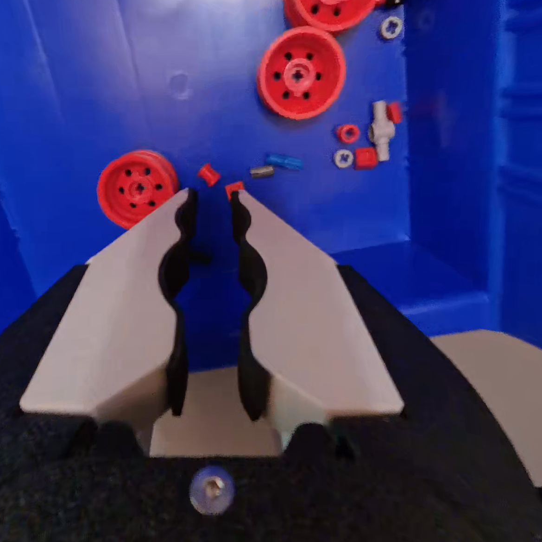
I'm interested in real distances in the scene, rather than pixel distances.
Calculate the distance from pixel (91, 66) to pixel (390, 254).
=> 153 mm
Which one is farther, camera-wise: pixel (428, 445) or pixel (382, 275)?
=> pixel (382, 275)
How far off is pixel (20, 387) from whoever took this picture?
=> 63 mm
